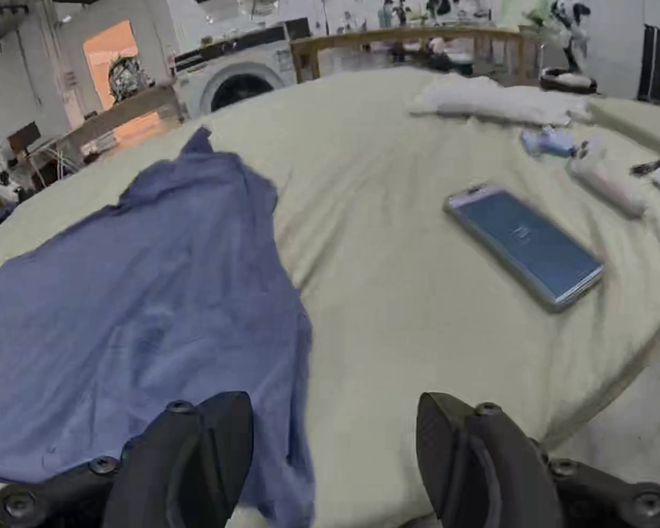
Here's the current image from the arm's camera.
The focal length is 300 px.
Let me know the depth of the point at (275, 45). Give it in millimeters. 1237 millimeters
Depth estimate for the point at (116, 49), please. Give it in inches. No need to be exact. 159 inches
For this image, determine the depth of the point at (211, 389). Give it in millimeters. 184 millimeters
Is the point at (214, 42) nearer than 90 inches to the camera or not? Yes
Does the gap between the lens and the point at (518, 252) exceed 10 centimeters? Yes
